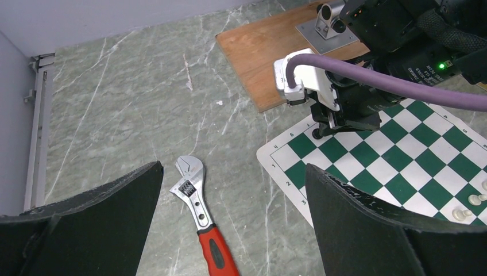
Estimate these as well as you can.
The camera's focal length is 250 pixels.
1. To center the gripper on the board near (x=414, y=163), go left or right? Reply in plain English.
To grasp the board near (x=414, y=163), the jaws have to slide right.
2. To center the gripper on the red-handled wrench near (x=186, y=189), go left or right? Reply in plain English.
To grasp the red-handled wrench near (x=186, y=189), the jaws have to slide left.
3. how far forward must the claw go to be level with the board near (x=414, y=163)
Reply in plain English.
Moving straight along its axis, the tool tip reaches the level of the board near (x=414, y=163) after 146 mm.
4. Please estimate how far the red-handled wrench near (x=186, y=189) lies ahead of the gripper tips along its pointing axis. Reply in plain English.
The approach depth from the fingertips to the red-handled wrench near (x=186, y=189) is about 102 mm.
